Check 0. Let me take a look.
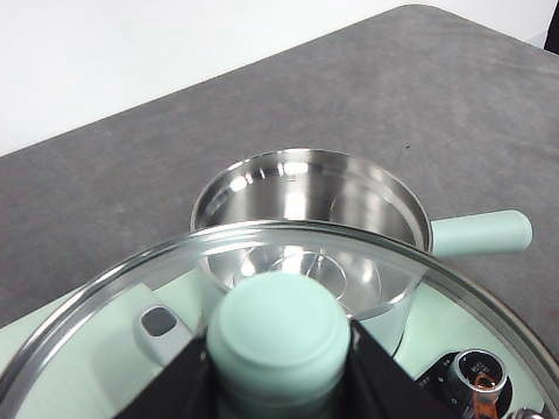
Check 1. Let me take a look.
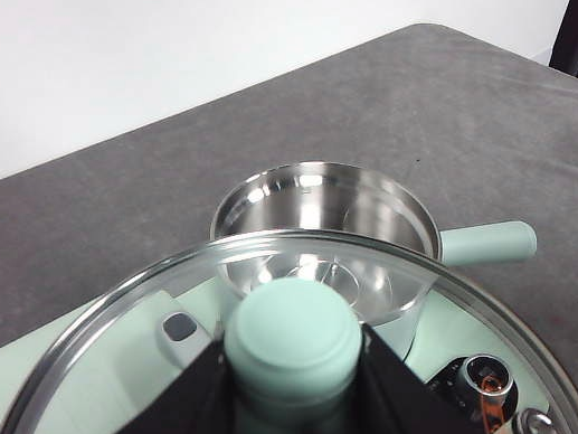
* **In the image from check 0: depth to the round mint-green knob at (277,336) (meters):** 0.103
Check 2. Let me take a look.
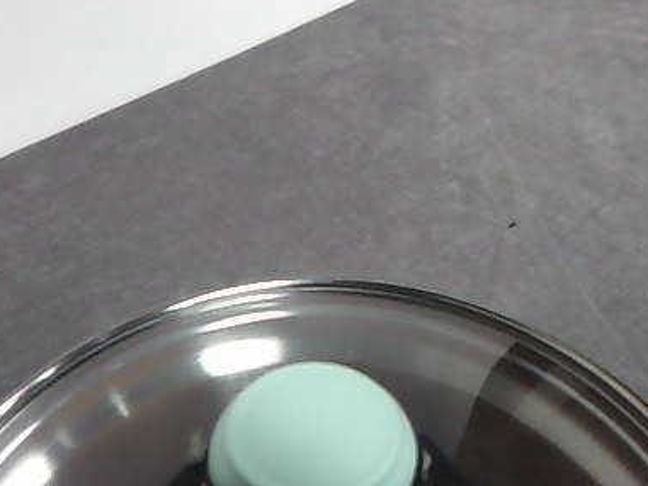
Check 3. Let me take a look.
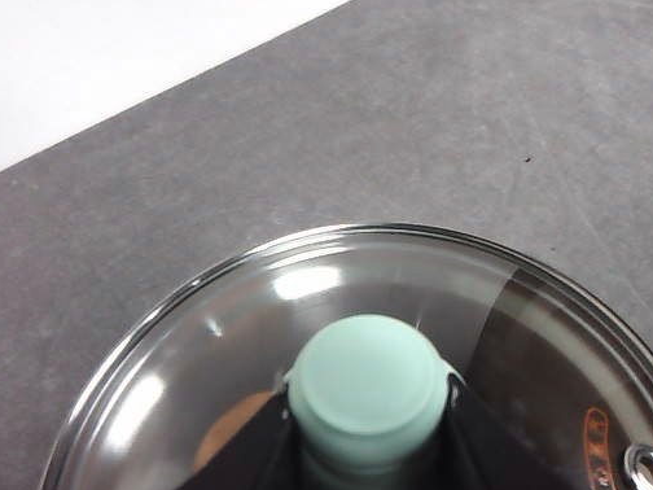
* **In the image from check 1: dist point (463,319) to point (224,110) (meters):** 0.610
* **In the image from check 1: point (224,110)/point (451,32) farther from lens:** point (451,32)
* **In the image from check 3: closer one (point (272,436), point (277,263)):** point (272,436)
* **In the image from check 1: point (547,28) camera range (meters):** 1.326
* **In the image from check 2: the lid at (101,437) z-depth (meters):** 0.173
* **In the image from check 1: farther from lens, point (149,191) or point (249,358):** point (149,191)
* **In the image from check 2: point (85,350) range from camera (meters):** 0.180
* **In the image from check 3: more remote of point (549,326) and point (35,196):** point (35,196)
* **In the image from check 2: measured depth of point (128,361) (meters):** 0.182
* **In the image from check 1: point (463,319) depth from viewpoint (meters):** 0.164
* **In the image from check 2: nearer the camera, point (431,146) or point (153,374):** point (153,374)
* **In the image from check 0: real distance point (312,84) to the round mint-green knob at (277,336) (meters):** 0.679
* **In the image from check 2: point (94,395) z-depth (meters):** 0.176
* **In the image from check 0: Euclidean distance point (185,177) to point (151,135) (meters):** 0.095
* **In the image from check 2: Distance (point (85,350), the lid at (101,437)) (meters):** 0.021
